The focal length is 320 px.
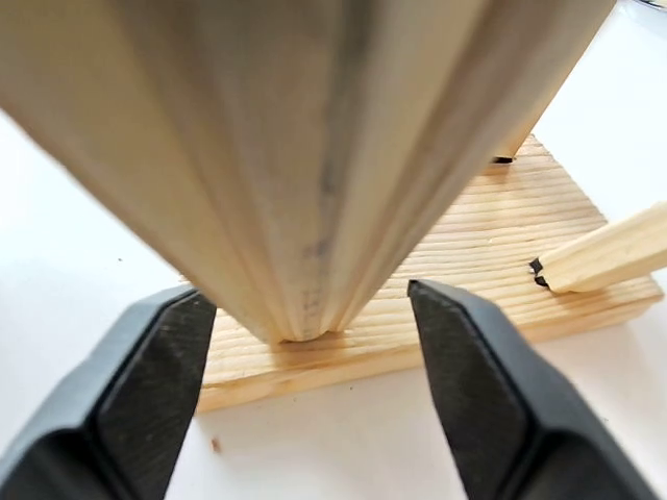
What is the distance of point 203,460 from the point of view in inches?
4.69

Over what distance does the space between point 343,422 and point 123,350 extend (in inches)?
3.75

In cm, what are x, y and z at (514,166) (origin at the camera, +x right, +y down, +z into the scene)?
(12.0, -6.5, 20.2)

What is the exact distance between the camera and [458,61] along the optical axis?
0.037 meters

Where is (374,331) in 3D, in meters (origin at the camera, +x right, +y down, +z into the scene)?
(0.020, 0.026, 0.128)

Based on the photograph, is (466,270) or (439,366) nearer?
(439,366)

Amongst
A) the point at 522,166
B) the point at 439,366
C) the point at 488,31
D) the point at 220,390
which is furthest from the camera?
the point at 522,166

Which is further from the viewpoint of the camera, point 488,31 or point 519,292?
point 519,292

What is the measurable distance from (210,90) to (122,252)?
0.155 m

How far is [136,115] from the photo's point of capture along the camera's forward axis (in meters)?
0.039

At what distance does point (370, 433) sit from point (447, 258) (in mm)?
88

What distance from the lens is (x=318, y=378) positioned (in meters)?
0.126

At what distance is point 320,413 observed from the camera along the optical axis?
5.13 inches

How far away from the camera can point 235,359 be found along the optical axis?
117 millimetres

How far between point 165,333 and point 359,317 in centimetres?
7.9

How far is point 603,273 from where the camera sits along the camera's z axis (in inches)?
5.05

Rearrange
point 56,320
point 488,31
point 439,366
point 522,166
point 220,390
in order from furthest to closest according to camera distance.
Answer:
point 522,166
point 56,320
point 220,390
point 439,366
point 488,31

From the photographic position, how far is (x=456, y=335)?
2.79 inches

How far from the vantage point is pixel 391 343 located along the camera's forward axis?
12.6cm

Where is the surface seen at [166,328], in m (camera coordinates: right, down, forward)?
(-0.035, 0.013, 0.070)

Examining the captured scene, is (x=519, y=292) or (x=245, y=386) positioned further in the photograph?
(x=519, y=292)

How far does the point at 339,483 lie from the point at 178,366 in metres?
0.083

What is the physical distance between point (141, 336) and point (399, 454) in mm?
108
